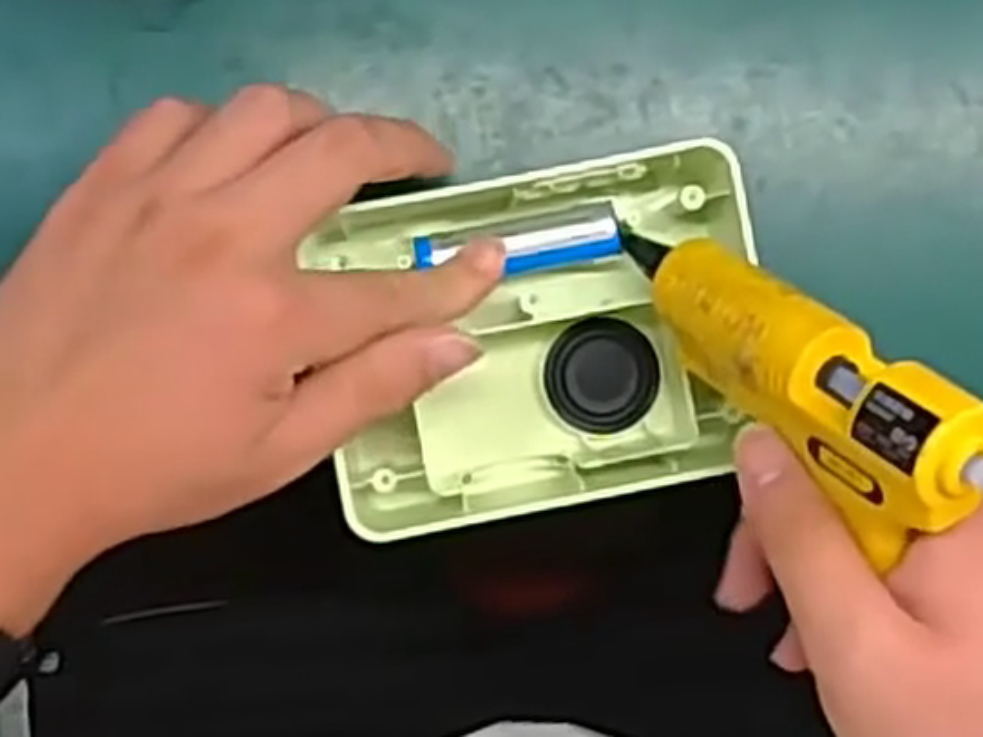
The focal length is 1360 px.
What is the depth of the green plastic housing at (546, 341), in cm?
44.7
